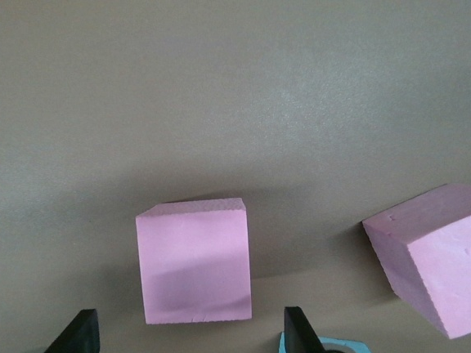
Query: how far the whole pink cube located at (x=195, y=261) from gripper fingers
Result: 2.6 centimetres
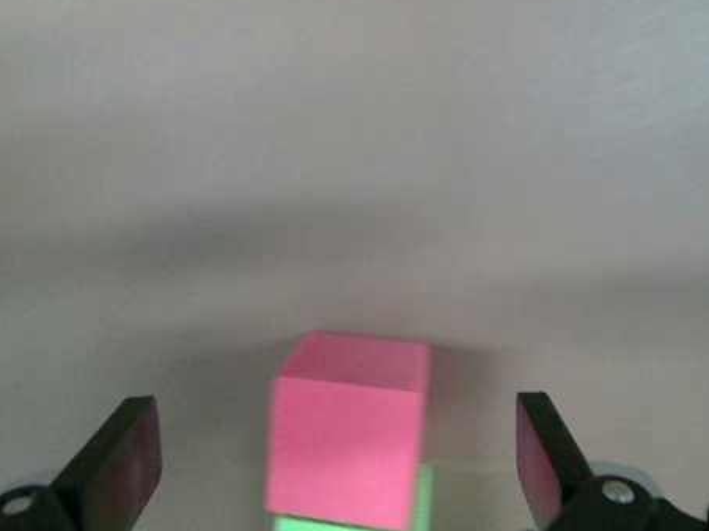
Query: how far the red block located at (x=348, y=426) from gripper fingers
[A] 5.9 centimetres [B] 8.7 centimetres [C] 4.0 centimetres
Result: B
